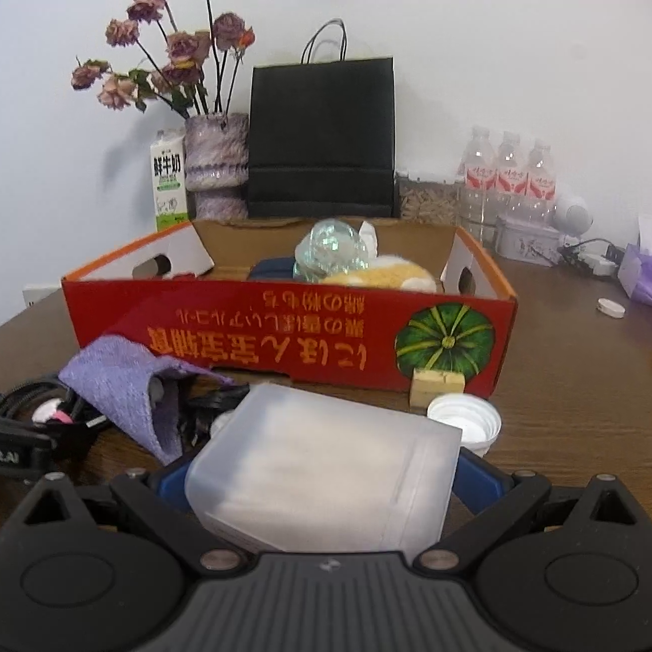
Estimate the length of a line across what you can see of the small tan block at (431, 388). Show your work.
True size ≈ 3.3 cm
Endpoints: (410, 387), (463, 391)
Apparent size = √((463 − 410)² + (391 − 387)²) = 53 px
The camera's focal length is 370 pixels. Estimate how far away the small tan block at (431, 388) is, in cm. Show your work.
Distance = focal length × true size ÷ apparent size = 370 × 3.3 ÷ 53 = 23.0 cm
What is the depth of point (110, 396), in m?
0.169
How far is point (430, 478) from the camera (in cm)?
10.2
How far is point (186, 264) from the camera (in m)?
0.402
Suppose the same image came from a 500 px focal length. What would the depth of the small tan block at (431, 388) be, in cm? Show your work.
Distance = focal length × true size ÷ apparent size = 500 × 3.3 ÷ 53 = 31.1 cm
